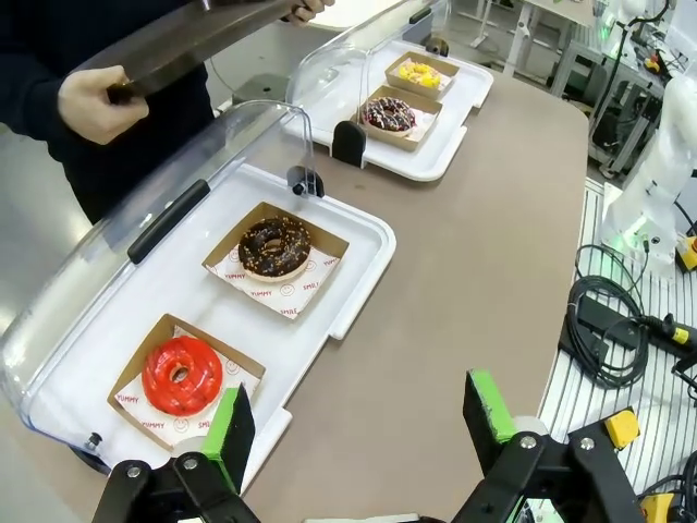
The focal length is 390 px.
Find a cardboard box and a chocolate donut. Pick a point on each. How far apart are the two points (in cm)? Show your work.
Cardboard box: pixel (449, 70), depth: about 81.0 cm
Chocolate donut: pixel (274, 247), depth: about 49.2 cm
Gap across the image: about 53.7 cm
Depth gap = 81.0 - 49.2 = 31.8 cm
Distance = sqrt(gap across the image^2 + depth gap^2) = sqrt(53.7^2 + 31.8^2) = 62.4 cm
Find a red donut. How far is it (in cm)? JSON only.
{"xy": [182, 371], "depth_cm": 39.8}
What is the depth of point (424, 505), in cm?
36.0
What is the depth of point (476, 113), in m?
0.747
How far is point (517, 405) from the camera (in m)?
0.423
